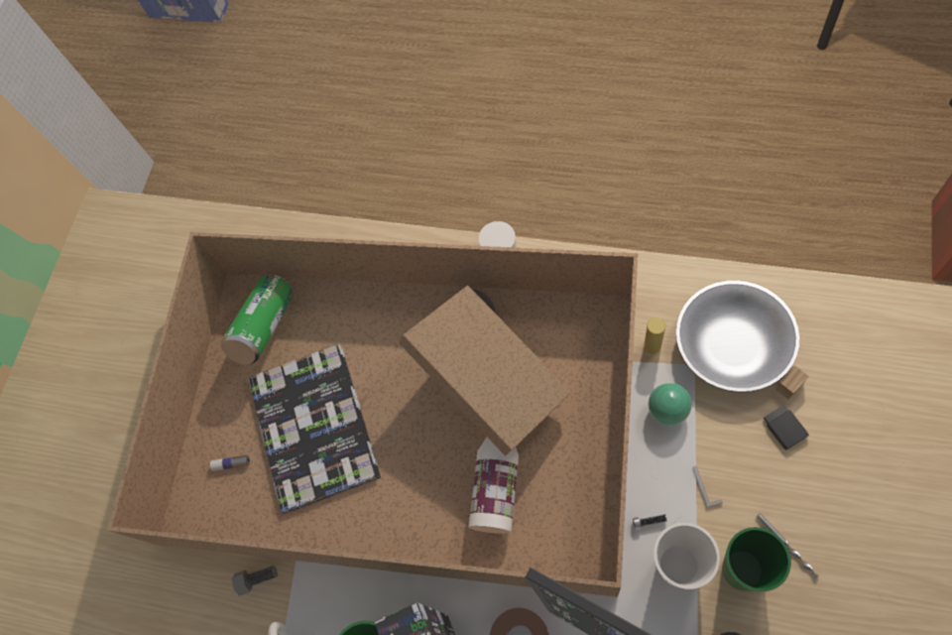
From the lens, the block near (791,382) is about 104.4 cm away.
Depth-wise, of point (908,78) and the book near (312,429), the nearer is the book near (312,429).
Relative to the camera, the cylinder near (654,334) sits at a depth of 105.0 cm.
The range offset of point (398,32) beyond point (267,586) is 150.7 cm.
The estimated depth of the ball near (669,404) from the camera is 102.7 cm.
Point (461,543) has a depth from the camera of 104.2 cm.
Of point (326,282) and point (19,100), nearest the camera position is point (326,282).
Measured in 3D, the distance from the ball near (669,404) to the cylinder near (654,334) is 8.9 cm.
